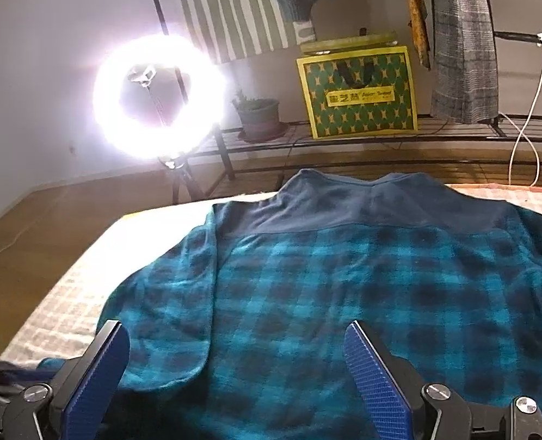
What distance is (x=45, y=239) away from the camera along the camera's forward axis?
1452mm

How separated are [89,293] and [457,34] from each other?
39.06 inches

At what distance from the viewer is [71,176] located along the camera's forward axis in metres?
2.07

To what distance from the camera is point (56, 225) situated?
155.0cm

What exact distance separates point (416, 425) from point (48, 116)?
2503 millimetres

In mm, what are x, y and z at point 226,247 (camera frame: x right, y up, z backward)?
(-66, -41, -485)

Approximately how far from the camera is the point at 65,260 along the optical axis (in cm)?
124.3

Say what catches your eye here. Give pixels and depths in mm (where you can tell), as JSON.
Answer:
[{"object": "small plant pot", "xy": [258, 118], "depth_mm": 1102}, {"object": "black metal rack", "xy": [371, 140], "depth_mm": 965}, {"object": "yellow-green bag", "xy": [358, 94], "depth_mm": 914}, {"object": "pale checked cover", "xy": [59, 309], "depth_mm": 486}, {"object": "bright ring light", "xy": [160, 97]}, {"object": "blue plaid shirt", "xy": [353, 298], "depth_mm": 351}]

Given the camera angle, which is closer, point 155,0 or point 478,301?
point 478,301

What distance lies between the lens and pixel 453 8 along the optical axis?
59.5cm

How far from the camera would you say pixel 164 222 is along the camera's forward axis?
635 mm

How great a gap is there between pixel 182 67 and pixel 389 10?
0.94 m

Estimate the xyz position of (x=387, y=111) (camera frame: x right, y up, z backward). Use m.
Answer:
(0.359, 0.331, -0.926)

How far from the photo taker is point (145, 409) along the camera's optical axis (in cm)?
27.1

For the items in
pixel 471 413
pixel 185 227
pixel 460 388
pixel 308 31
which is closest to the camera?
pixel 471 413

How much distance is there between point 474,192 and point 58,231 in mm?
1772

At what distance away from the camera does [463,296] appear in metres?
0.31

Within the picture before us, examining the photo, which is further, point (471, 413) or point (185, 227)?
point (185, 227)
